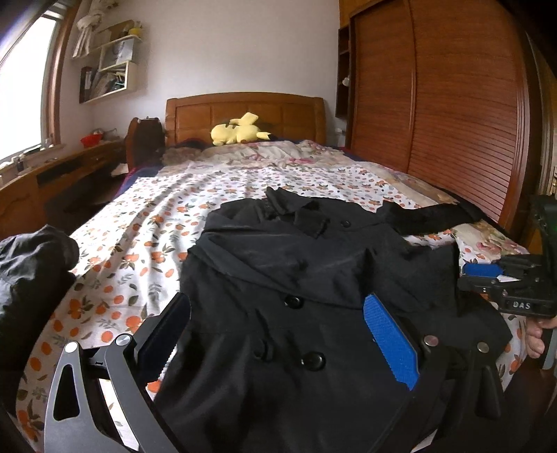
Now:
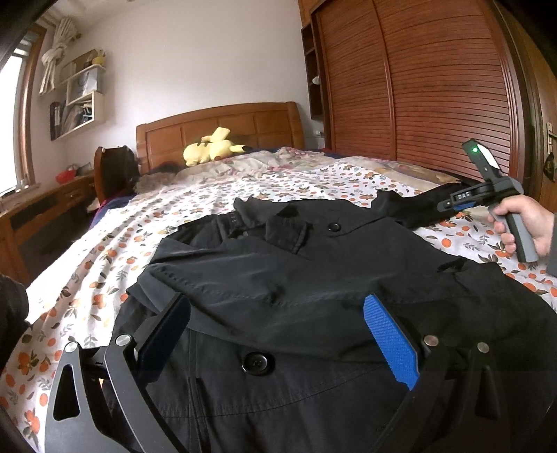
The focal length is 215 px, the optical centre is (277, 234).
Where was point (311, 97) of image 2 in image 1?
[339, 96]
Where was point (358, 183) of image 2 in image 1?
[369, 189]
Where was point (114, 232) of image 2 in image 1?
[155, 200]
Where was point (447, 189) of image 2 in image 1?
[442, 208]
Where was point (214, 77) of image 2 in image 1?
[248, 63]
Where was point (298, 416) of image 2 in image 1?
[317, 331]
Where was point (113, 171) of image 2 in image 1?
[144, 141]
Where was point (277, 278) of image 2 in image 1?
[303, 253]
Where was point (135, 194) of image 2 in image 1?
[163, 166]
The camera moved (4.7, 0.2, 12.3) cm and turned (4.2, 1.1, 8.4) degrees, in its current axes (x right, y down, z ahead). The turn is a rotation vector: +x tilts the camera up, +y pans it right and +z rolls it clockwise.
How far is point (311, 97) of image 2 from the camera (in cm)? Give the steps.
In image 1: (339, 96)
Lens distortion: too large to triangulate
Depth by eye ~ 174.3 cm
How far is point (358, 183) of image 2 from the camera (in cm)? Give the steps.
In image 1: (369, 189)
Lens distortion: too large to triangulate
Depth by eye ~ 68.8 cm
